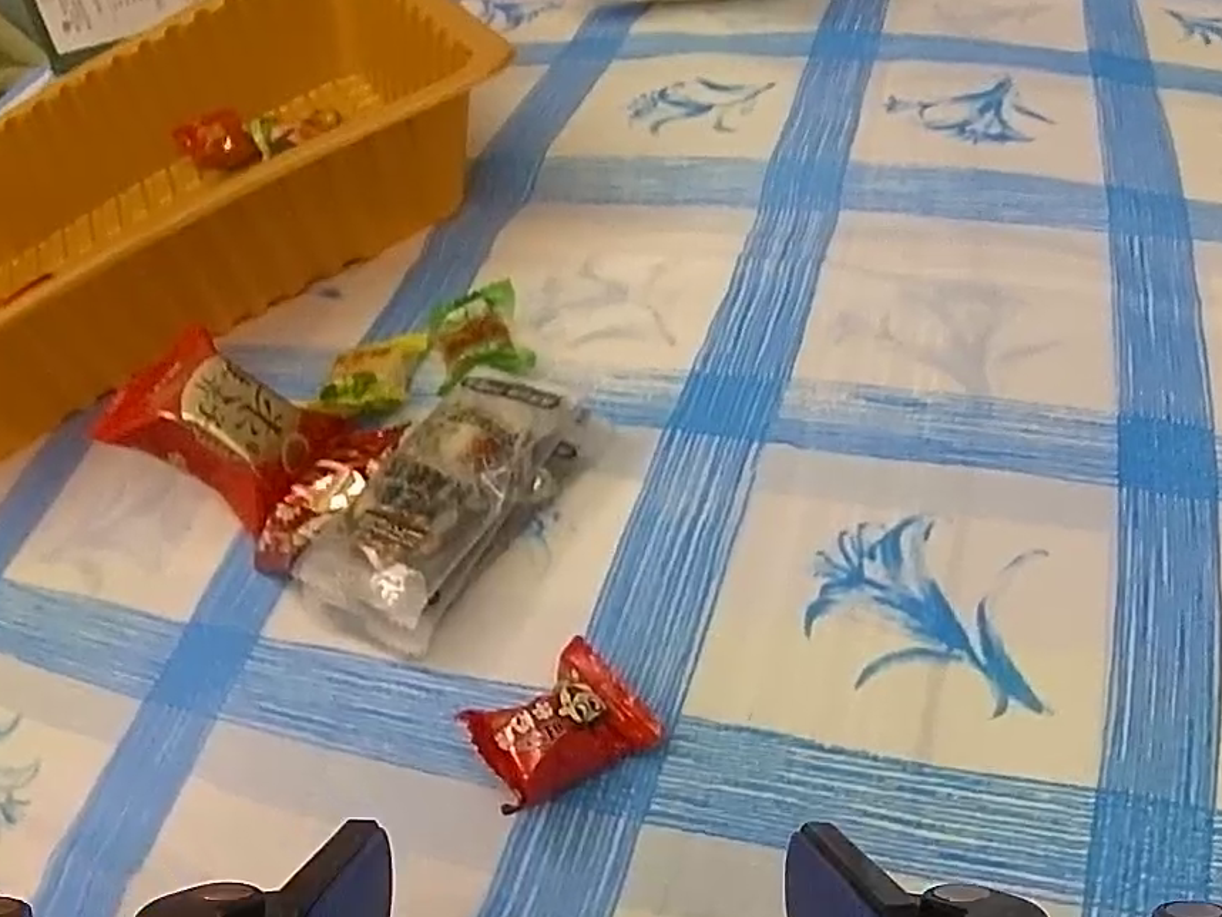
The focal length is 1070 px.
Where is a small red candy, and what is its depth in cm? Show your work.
Location: (587, 725)
Opposite edges: (483, 757), (628, 685)
Span in pixels = √((628 − 483)² + (757 − 685)²) = 162 px
Physical span ≈ 3.6 cm
Depth = focal length × physical span ÷ span in pixels = 1070 × 3.6 ÷ 162 = 23.8 cm
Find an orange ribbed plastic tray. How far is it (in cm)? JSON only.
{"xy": [80, 198], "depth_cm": 44.9}
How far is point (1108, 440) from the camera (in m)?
0.26
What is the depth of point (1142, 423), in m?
0.26
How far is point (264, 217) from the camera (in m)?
0.33
